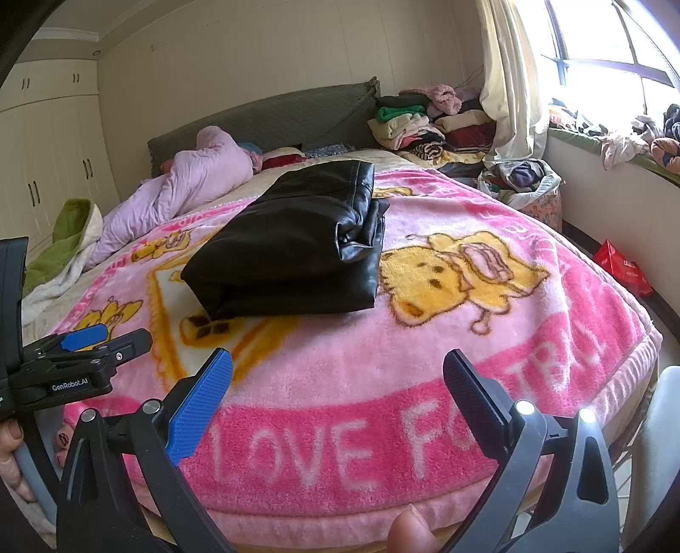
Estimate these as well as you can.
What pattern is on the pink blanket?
It has yellow cartoon bears and large pale lettering on it.
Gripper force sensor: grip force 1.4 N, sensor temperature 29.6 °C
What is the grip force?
The grip force is 1.4 N.
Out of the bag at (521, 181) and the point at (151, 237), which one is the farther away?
bag at (521, 181)
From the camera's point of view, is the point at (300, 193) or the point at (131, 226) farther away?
point at (131, 226)
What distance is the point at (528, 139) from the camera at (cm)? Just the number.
117.9
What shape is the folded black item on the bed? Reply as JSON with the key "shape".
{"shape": "roughly rectangular"}
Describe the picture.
A folded shiny black item lies on a bed with a pink blanket, in a bedroom with piles of clothes, white cupboards and a bright window, with gripper jaws in the foreground.
